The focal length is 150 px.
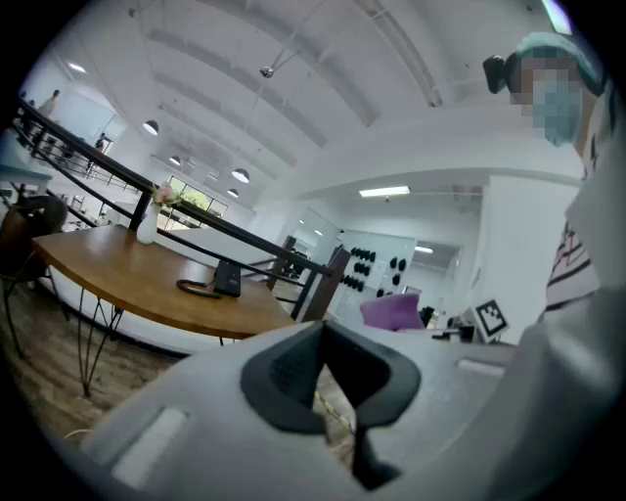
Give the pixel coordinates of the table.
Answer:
[128,279]

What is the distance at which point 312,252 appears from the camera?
4.985 meters

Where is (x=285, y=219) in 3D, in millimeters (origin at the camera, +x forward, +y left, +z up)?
(4181, 956, 889)

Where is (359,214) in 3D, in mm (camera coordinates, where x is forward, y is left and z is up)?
(4833, -1402, 1204)

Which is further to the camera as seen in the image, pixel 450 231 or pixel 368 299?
pixel 368 299

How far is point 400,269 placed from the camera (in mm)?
3521

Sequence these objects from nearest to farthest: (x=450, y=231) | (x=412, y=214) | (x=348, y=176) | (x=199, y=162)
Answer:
(x=348, y=176), (x=450, y=231), (x=412, y=214), (x=199, y=162)

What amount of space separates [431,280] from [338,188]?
11.957 ft

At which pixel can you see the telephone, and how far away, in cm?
(227, 279), 75.9 cm

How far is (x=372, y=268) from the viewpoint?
409.9cm

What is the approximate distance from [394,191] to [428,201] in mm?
1185

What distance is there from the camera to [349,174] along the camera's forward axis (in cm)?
215.5

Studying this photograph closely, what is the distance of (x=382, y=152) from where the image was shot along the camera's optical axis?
5.962ft

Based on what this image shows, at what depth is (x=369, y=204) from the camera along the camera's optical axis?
4686 mm

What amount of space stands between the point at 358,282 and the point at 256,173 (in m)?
5.842

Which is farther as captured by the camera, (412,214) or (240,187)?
(240,187)

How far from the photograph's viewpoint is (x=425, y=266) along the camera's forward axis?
378.4 cm

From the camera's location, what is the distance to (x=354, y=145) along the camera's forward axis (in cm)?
245.0

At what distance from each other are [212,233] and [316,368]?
2.896 meters
